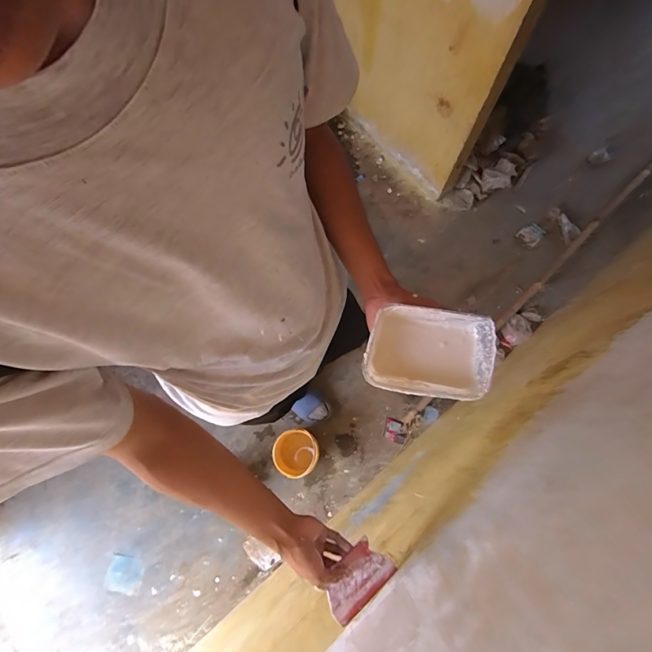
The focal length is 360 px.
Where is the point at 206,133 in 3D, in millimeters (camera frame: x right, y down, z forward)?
(-68, -109, 202)

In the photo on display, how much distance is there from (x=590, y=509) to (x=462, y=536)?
210 millimetres

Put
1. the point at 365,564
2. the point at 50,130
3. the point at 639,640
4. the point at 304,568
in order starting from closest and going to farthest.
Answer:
1. the point at 50,130
2. the point at 639,640
3. the point at 304,568
4. the point at 365,564

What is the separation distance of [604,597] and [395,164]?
1718mm

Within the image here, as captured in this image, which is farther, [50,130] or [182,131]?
[182,131]

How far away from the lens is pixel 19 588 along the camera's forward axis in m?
1.218

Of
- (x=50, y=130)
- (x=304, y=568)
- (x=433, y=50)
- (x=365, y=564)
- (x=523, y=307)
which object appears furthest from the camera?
(x=523, y=307)

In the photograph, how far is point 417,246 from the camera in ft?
5.196

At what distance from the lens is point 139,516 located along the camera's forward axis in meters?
1.293

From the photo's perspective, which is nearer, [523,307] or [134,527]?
[134,527]

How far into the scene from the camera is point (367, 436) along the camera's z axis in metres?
1.381

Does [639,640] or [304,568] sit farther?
[304,568]

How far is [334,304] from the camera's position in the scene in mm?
536

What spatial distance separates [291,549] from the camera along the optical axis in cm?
50.5

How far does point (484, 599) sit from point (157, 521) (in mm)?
1266

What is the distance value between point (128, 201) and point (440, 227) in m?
1.592

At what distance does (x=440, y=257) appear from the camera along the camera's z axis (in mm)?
1572

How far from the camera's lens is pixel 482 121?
1228mm

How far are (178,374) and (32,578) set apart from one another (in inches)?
56.30

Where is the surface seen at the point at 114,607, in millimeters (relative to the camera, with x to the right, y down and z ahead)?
(-708, 944, 1196)

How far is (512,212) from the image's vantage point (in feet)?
5.253

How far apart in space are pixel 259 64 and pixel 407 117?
1.445 m

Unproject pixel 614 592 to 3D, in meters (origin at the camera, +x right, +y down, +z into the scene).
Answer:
(0.236, 0.219, 0.293)
